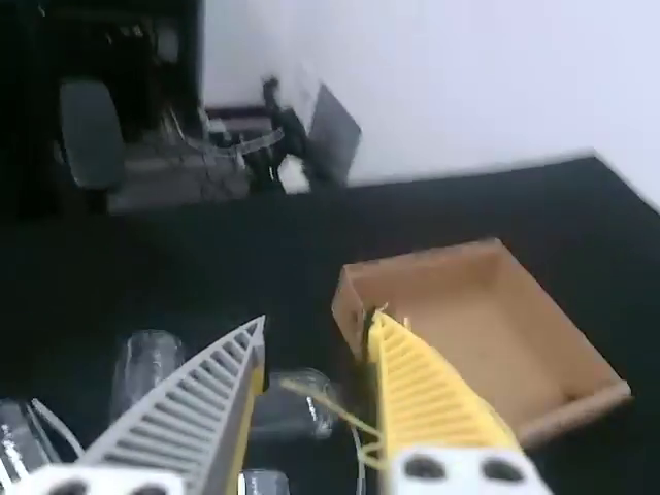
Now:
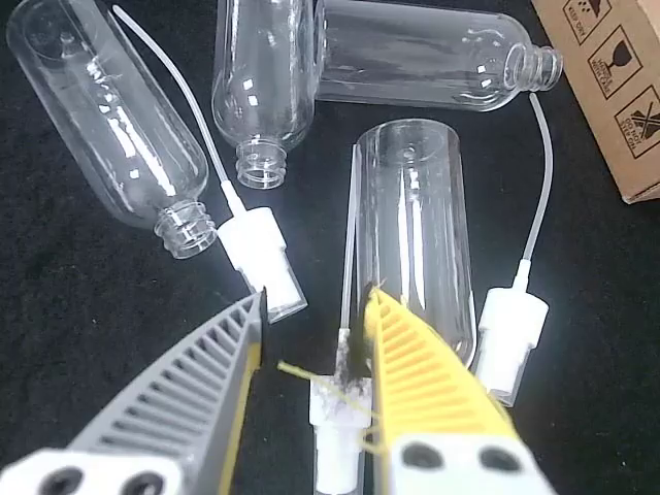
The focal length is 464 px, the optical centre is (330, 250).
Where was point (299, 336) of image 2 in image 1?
out of view
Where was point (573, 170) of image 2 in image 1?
hidden
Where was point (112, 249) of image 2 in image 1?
out of view
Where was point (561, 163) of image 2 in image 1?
hidden
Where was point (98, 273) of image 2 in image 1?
out of view
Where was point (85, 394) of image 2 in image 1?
out of view
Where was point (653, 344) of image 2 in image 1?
out of view
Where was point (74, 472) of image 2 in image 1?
on the gripper
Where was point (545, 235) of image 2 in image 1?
out of view
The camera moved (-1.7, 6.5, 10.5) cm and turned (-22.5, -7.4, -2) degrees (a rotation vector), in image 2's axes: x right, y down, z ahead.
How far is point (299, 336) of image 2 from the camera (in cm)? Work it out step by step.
Match in image 1: out of view, so can't triangulate
Depth by eye ≈ 20.9 cm
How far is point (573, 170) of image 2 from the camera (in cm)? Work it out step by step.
Match in image 1: hidden, so can't triangulate
Depth by eye ≈ 25.2 cm
